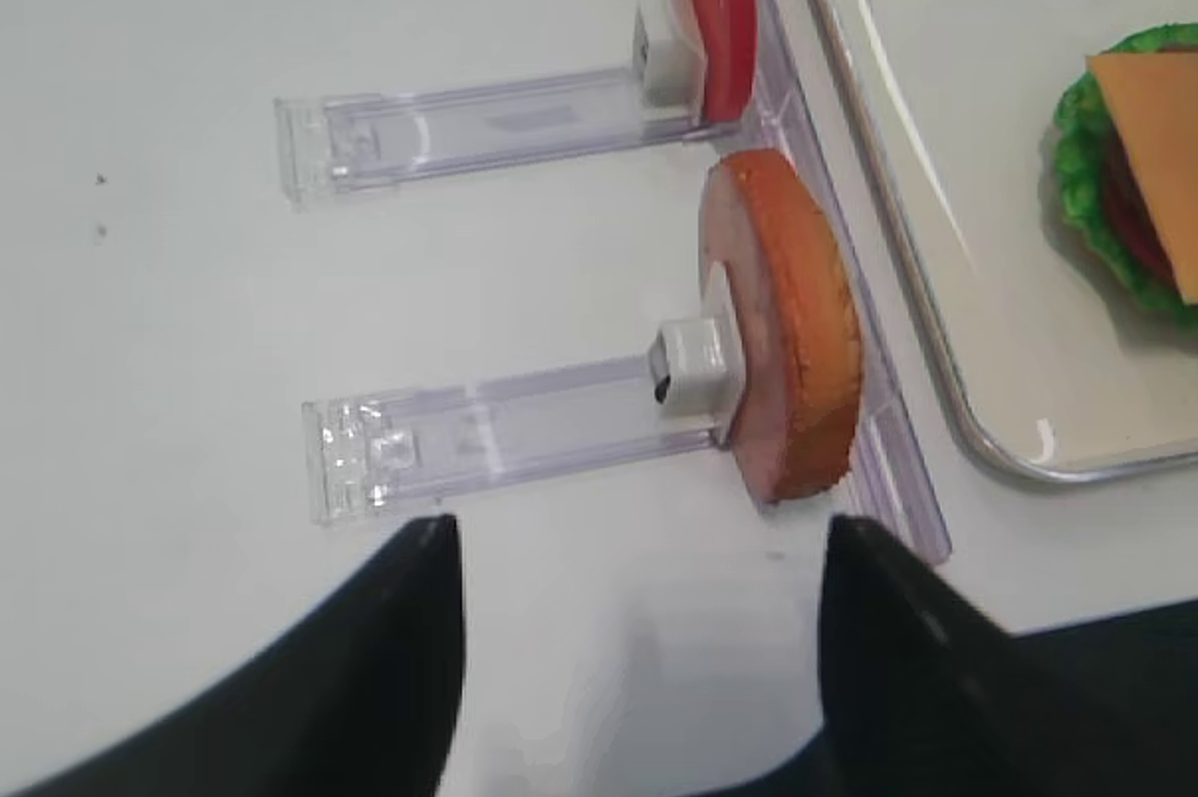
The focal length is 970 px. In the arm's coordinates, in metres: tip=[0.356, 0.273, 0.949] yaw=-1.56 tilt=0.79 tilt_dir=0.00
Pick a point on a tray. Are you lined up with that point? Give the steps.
Tray: at (966, 6)
Spot straight below the gripper: (633, 675)
Offset right in the image ≈ 0.132 m
Offset up in the image ≈ 0.246 m
Image right, in the arm's axes = (cos(yaw), sin(yaw)) = (cos(-1.56), sin(-1.56)) = (0.011, -1.000)
Image up, in the arm's axes = (-sin(yaw), cos(yaw)) = (1.000, 0.011)
Move = offset right * image right + offset up * image up = 0.132 * (0.011, -1.000) + 0.246 * (1.000, 0.011) = (0.247, -0.129) m
Goal = tip + move = (0.356, 0.273) + (0.247, -0.129) = (0.603, 0.144) m
Distance to move = sqrt(0.247^2 + (-0.129)^2) = 0.279 m
Lined up (within 0.02 m)? 0.279 >= 0.02, so no
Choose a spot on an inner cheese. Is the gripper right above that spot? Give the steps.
Inner cheese: at (1187, 110)
Spot straight below the gripper: (633, 675)
Offset right in the image ≈ 0.173 m
Offset up in the image ≈ 0.161 m
Image right, in the arm's axes = (cos(yaw), sin(yaw)) = (cos(-1.56), sin(-1.56)) = (0.011, -1.000)
Image up, in the arm's axes = (-sin(yaw), cos(yaw)) = (1.000, 0.011)
Move = offset right * image right + offset up * image up = 0.173 * (0.011, -1.000) + 0.161 * (1.000, 0.011) = (0.163, -0.171) m
Goal = tip + move = (0.356, 0.273) + (0.163, -0.171) = (0.519, 0.102) m
Distance to move = sqrt(0.163^2 + (-0.171)^2) = 0.236 m
Lined up (within 0.02 m)? 0.236 >= 0.02, so no
